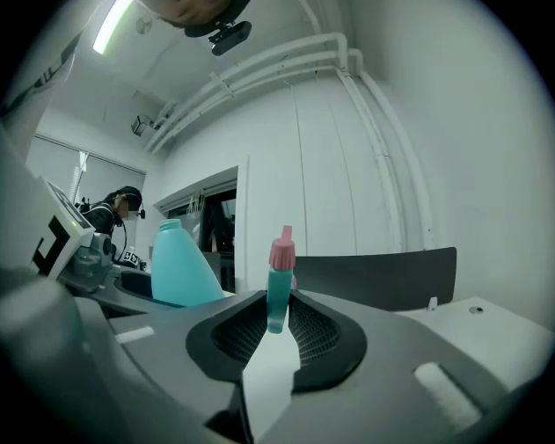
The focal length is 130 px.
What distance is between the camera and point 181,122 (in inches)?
55.37

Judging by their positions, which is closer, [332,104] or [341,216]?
[341,216]

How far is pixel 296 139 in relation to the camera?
943 millimetres

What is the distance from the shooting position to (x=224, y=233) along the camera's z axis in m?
1.626

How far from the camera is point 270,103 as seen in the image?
113.4 cm

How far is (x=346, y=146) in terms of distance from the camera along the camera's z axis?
0.788 metres

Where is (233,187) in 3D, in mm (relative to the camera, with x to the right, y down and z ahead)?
(-460, -359, 1326)

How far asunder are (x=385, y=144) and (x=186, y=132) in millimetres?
2807

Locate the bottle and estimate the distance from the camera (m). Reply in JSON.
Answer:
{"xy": [182, 264], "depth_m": 0.109}

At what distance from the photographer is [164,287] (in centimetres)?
9.9

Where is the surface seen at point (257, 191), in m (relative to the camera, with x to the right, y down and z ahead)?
(-0.158, -0.239, 1.008)

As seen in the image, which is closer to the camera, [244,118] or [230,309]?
[230,309]

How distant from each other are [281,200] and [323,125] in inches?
27.38

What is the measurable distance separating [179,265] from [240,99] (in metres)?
2.138

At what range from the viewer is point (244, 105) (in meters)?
1.300

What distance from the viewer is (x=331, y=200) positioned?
31.13 inches

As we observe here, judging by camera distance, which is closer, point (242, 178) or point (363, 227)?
point (363, 227)

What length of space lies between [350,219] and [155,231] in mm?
2745
